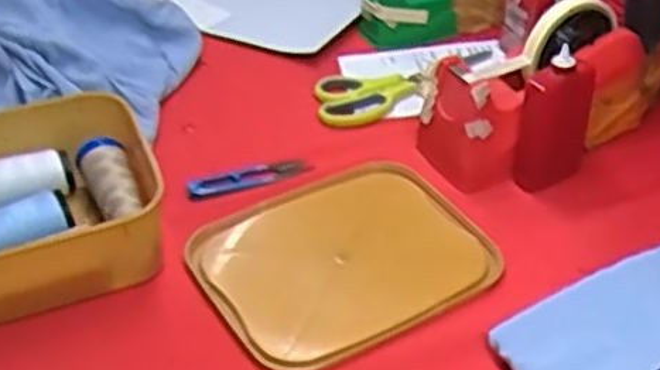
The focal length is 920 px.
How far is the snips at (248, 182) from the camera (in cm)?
74.0
